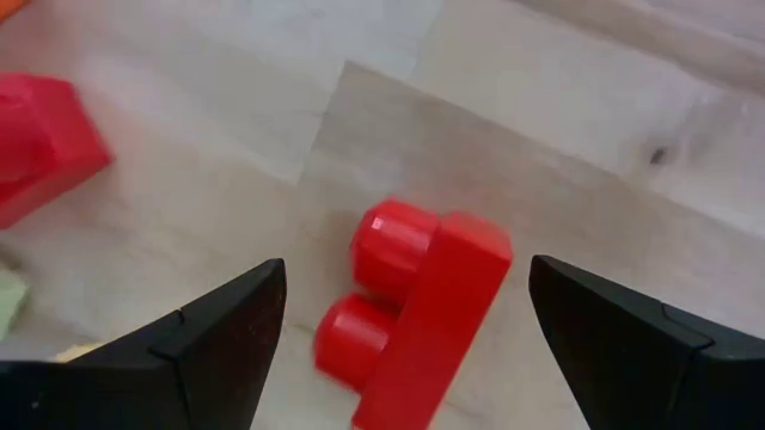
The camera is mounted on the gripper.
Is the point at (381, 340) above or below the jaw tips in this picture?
In the picture, the point at (381, 340) is below the jaw tips.
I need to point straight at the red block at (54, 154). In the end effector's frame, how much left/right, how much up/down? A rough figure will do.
In the gripper's frame, pointing the fingers straight at the red block at (54, 154) calls for a shift of 11 centimeters left and 3 centimeters up.
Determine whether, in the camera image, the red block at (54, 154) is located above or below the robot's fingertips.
The red block at (54, 154) appears above the robot's fingertips in the camera image.
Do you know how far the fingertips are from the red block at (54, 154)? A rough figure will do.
Distance from the claw tips to the red block at (54, 154) is estimated at 12 centimeters.
